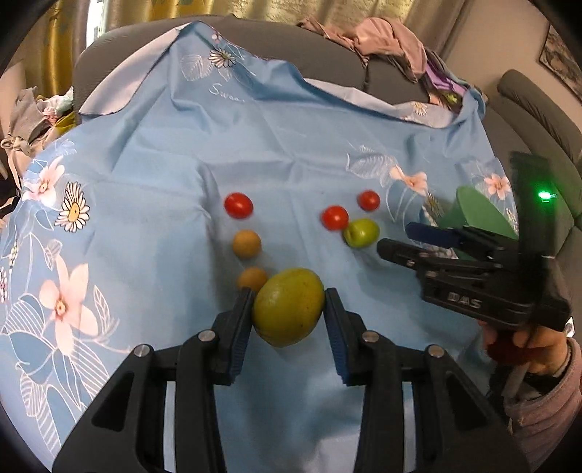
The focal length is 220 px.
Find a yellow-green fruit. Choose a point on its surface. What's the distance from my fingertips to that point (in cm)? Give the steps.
Where the fingertips would meet: pixel (291, 295), depth: about 13.1 cm
Yellow-green fruit: pixel (287, 307), depth: about 9.7 cm
Forward = object depth - fingertip depth = 9.7 - 13.1 = -3.4 cm
Right of the fingertips: about -0.1 cm
Down from the fingertips: about -0.3 cm
Total distance = sqrt(forward^2 + right^2 + down^2) = sqrt((-3.4)^2 + (-0.1)^2 + (-0.3)^2) = 3.4 cm
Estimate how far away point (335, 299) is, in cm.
10.5
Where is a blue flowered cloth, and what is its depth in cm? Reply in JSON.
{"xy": [118, 257], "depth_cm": 15.7}
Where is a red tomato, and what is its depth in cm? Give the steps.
Position in the image: (237, 204)
Edge pixels: (228, 195), (248, 216)
Span in pixels = sqrt((248 - 228)^2 + (216 - 195)^2) = 29 px
Physical span: about 3.0 cm
Depth = focal length * physical span / span in pixels = 220 * 3.0 / 29 = 22.8 cm
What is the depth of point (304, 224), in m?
0.245
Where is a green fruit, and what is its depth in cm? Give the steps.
Position in the image: (362, 232)
Edge pixels: (357, 220), (365, 246)
Span in pixels = sqrt((365 - 357)^2 + (246 - 220)^2) = 27 px
Physical span: about 2.9 cm
Depth = focal length * physical span / span in pixels = 220 * 2.9 / 27 = 23.6 cm
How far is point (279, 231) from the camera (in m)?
0.230
